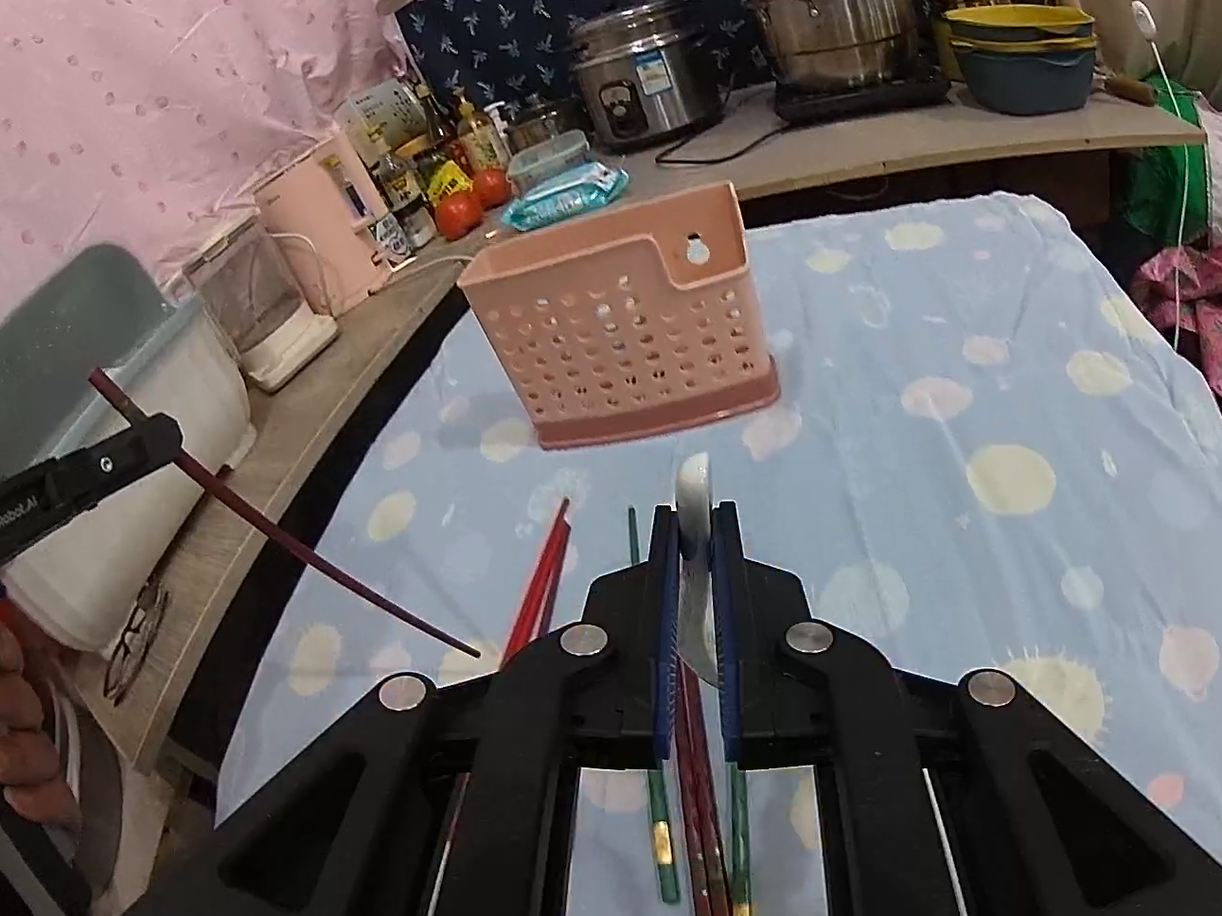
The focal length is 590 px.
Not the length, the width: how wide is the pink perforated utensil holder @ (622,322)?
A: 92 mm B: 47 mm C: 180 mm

C

